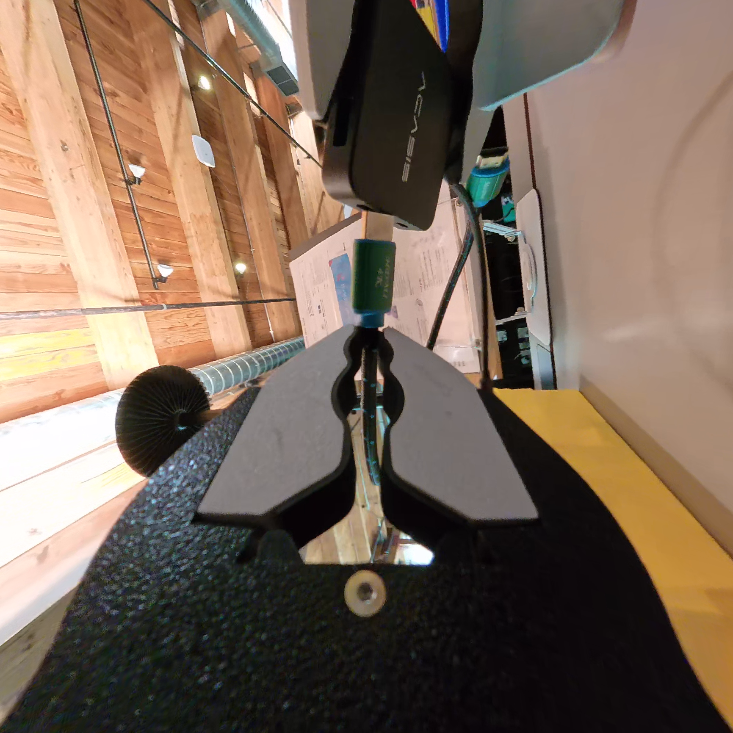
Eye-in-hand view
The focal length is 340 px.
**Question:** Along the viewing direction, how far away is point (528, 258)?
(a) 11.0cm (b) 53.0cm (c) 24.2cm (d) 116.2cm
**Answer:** (b) 53.0cm

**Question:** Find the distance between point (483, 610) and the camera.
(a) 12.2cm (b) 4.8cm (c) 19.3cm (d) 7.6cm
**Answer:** (b) 4.8cm

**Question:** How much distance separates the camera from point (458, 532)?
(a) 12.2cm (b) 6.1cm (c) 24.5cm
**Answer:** (b) 6.1cm

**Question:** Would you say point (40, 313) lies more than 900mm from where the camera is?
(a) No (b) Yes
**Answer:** (b) Yes

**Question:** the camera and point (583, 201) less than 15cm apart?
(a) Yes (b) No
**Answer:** (b) No

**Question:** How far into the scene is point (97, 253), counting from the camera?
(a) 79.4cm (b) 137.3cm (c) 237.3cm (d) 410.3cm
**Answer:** (c) 237.3cm

